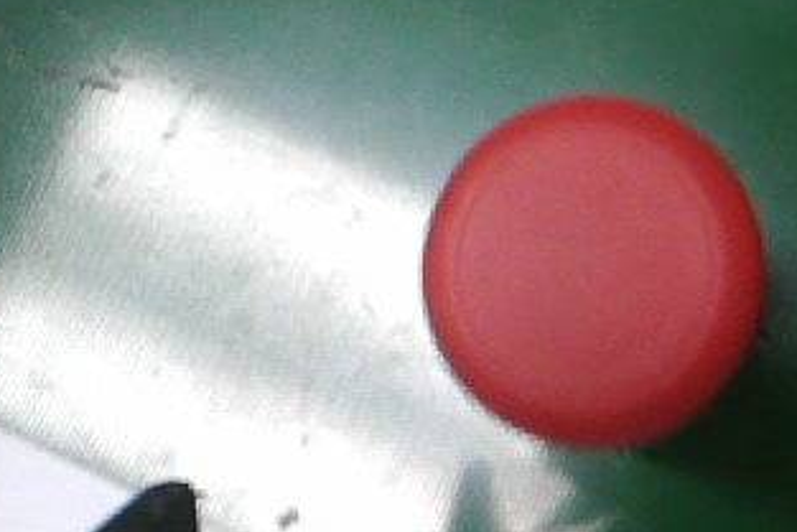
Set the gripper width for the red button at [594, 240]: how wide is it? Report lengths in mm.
approx. 36 millimeters
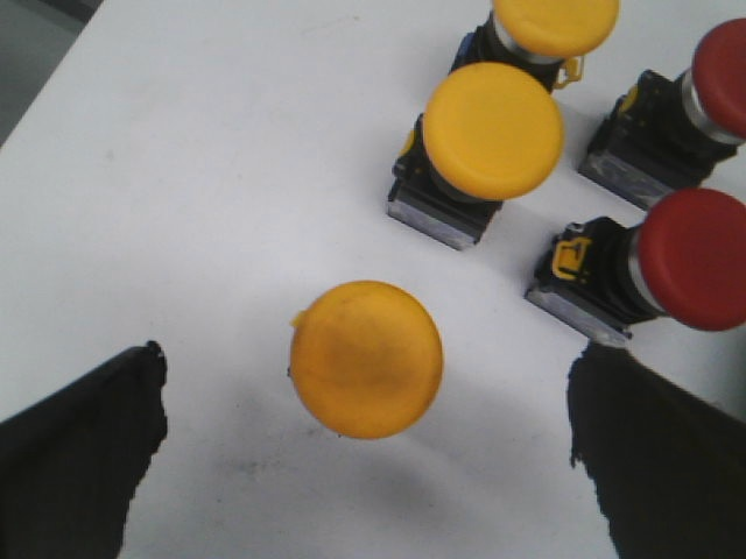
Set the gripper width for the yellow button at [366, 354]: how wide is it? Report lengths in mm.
approx. 37 millimeters
